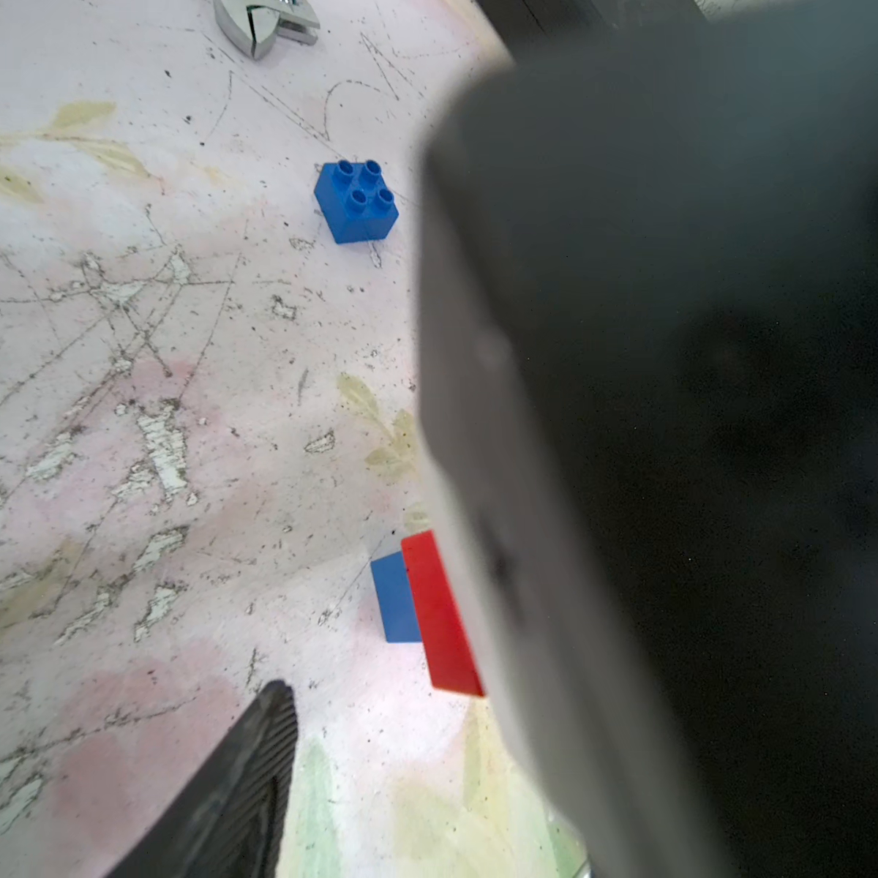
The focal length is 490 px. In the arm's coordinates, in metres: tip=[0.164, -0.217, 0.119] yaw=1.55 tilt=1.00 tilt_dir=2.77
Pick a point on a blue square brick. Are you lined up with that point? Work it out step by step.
Blue square brick: at (356, 203)
Going straight down, the gripper lands at: (294, 691)
Offset right in the picture ≈ -0.002 m
Offset up in the picture ≈ 0.201 m
Picture right, in the arm's axes = (cos(yaw), sin(yaw)) = (cos(1.55), sin(1.55)) = (0.021, 1.000)
Picture up, in the arm's axes = (-sin(yaw), cos(yaw)) = (-1.000, 0.021)
Move = offset right * picture right + offset up * picture up = -0.002 * (0.021, 1.000) + 0.201 * (-1.000, 0.021) = (-0.201, 0.002) m
New position = tip + move = (0.164, -0.217) + (-0.201, 0.002) = (-0.037, -0.215) m
Distance to move = sqrt((-0.201)^2 + 0.002^2) = 0.201 m
Lined up (within 0.02 m)? 0.201 >= 0.02, so no
